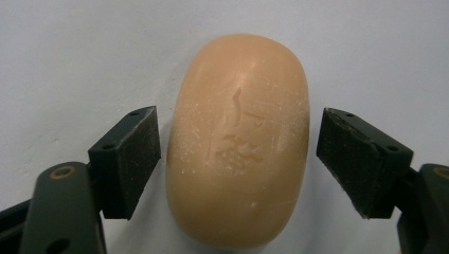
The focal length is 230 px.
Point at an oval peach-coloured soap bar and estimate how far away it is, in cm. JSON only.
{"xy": [238, 134], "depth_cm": 8.0}
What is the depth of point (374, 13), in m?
0.132
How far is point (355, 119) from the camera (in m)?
0.086
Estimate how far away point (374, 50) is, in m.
0.128
